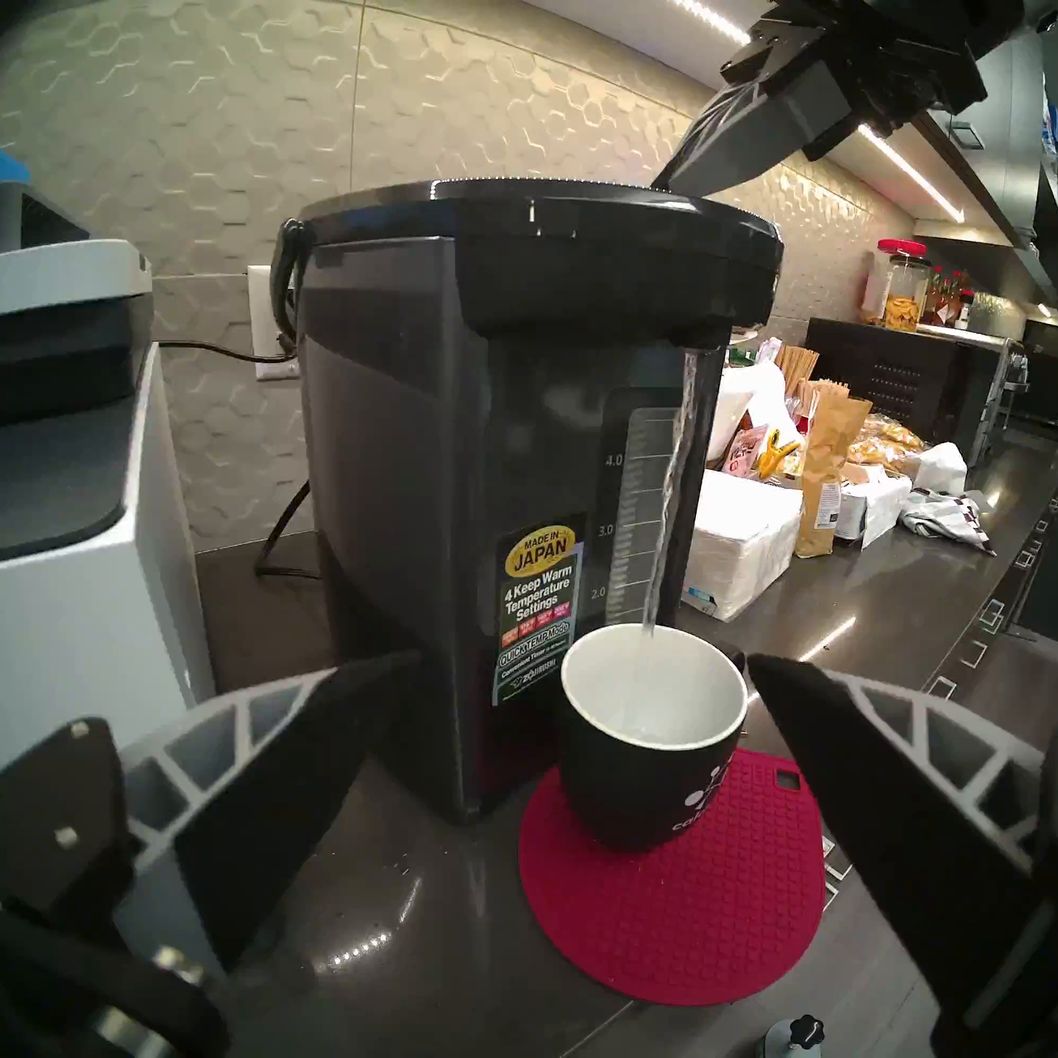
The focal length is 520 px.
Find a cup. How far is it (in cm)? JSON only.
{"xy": [643, 768], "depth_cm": 22.7}
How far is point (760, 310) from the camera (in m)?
0.25
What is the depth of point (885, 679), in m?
0.46
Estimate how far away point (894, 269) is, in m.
1.33
